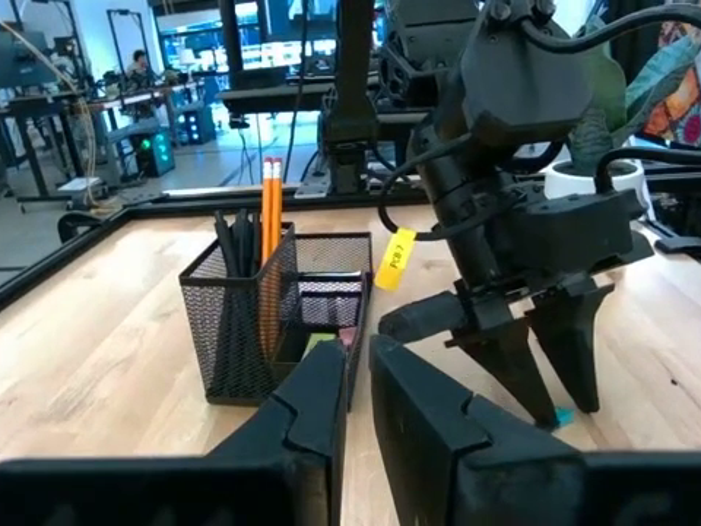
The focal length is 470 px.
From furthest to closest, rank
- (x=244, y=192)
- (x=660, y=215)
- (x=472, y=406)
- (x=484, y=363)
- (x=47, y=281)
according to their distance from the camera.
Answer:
(x=244, y=192) → (x=660, y=215) → (x=47, y=281) → (x=484, y=363) → (x=472, y=406)

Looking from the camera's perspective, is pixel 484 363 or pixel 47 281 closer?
pixel 484 363

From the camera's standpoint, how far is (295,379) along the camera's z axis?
0.268 feet

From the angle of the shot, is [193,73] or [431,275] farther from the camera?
[193,73]

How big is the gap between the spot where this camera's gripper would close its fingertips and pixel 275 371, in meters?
0.228

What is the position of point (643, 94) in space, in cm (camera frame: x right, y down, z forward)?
(29.4, -17.0, 50.3)

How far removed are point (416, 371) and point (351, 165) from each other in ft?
2.240

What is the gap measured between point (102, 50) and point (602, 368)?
491.5 centimetres

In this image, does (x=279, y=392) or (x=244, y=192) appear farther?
(x=244, y=192)

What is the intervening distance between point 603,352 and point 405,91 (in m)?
0.246

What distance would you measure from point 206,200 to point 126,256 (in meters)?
0.210

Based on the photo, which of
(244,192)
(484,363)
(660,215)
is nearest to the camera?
(484,363)

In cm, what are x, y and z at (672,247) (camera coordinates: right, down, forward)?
(33.5, -1.6, 52.1)

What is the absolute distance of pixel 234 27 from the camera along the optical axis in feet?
4.362

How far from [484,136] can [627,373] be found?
21.8cm

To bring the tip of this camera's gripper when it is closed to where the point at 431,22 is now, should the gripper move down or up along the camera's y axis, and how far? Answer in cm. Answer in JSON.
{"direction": "up", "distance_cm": 20.8}

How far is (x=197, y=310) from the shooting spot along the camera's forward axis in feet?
1.012

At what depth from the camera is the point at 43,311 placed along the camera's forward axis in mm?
486

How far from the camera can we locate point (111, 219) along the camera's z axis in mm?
725

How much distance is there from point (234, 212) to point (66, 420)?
47.7 cm

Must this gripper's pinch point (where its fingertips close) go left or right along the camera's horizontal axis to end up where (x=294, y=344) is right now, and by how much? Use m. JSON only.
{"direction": "left", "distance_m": 0.046}

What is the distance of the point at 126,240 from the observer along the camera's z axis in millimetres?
682

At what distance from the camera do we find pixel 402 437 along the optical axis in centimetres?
8.1

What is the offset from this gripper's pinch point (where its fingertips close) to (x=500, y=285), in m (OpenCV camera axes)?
(0.089, -0.006, 0.185)

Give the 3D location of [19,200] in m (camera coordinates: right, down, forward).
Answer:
(-3.061, -0.576, 4.094)

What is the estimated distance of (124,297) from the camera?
19.97 inches

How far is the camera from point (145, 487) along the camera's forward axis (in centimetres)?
3.4
